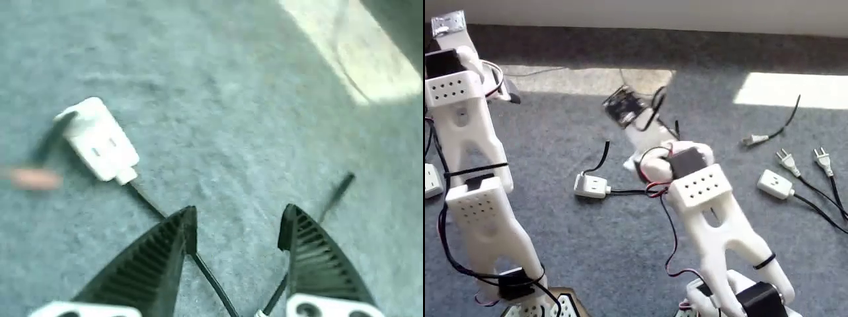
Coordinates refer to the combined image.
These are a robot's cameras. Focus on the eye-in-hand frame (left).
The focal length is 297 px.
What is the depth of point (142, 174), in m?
0.208
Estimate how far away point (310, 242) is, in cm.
10.2
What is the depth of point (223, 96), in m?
0.226
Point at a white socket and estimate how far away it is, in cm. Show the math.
Location: (99, 140)
Endpoints: (73, 105), (128, 182)
Span in pixels = √((128 - 73)² + (182 - 105)²) = 95 px
Physical span ≈ 5.9 cm
Distance from the camera = focal length · physical span / span in pixels = 297 · 5.9 / 95 = 18.4 cm
